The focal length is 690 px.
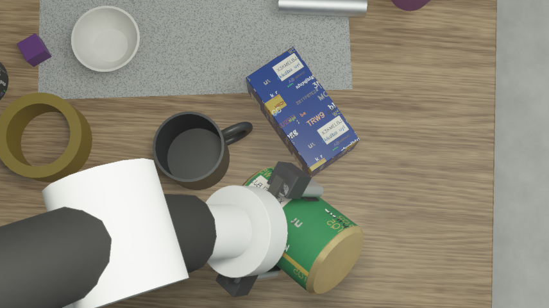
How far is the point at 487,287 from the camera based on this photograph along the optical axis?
2.733 ft

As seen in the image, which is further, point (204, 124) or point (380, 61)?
point (380, 61)

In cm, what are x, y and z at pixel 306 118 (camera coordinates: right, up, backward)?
(3.7, 4.0, -79.2)

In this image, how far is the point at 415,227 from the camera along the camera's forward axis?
0.844m

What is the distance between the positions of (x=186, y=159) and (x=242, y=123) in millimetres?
106

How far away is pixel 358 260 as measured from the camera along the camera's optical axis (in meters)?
0.839

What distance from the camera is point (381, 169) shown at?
2.807ft

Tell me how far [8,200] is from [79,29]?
230 mm

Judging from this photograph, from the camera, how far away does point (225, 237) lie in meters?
0.522

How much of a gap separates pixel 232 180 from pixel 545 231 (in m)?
0.869

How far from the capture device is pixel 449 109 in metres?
0.867

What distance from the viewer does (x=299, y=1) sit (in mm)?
861

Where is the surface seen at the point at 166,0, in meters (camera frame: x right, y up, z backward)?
(-0.139, 0.198, -0.890)

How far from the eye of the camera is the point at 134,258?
16.68 inches

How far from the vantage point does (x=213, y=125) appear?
0.773 metres

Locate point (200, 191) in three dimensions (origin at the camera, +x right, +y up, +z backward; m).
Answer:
(-0.091, -0.047, -0.852)

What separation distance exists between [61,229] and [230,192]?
0.186 meters

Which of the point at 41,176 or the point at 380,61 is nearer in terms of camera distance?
the point at 41,176

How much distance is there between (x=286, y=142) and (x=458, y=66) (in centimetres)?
24.3
